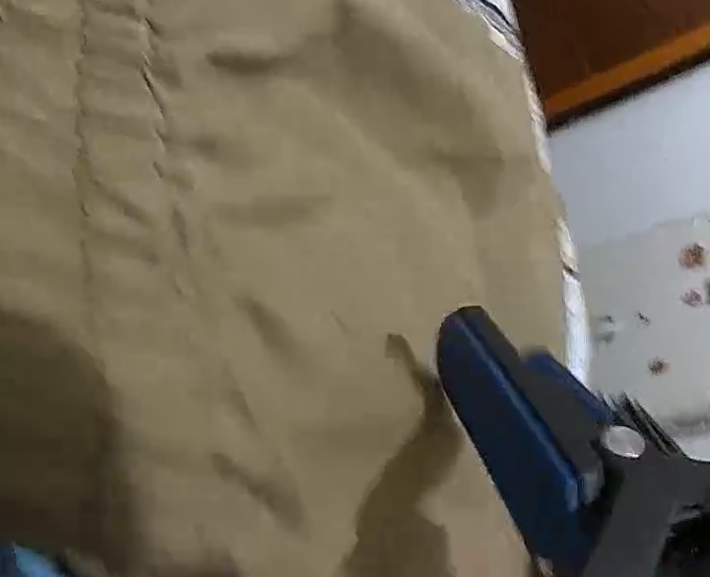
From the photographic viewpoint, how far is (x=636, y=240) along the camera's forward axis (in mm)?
1080

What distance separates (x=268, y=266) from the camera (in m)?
0.127

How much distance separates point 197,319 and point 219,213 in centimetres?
2.4

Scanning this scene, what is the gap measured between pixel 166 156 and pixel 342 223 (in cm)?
4.6

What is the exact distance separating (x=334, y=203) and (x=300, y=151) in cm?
1.5

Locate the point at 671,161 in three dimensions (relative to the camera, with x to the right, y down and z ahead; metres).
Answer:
(0.780, -0.245, 1.302)

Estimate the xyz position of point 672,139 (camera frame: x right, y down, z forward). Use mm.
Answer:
(788, -297, 1296)

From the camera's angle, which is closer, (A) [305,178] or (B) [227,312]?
(B) [227,312]

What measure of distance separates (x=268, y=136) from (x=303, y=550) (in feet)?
0.304

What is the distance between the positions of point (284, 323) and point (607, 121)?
1.497m

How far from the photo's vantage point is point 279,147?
139mm

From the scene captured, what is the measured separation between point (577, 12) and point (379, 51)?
2.247m

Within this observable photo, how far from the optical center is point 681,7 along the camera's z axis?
1.752m

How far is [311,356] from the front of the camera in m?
0.128

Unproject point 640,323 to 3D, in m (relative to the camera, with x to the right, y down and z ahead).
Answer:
(0.524, 0.090, 1.019)

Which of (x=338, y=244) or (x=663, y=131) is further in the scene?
(x=663, y=131)

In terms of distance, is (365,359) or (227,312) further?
(365,359)

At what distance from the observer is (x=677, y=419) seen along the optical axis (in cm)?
90.3

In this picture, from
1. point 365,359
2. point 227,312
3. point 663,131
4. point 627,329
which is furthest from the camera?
point 663,131

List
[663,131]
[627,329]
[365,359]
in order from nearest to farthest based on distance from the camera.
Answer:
[365,359] → [627,329] → [663,131]

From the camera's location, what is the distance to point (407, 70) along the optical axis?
0.173 m

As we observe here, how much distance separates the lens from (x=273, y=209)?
0.132 m

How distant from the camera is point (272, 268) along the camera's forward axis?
0.128 m
